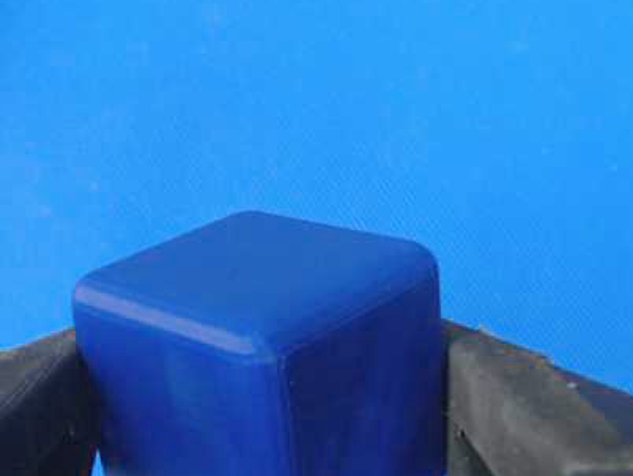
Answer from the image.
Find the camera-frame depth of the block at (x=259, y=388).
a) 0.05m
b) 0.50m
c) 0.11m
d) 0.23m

c)

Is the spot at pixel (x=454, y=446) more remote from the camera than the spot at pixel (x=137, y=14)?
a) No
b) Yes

a)

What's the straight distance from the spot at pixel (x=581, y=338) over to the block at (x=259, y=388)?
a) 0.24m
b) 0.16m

b)

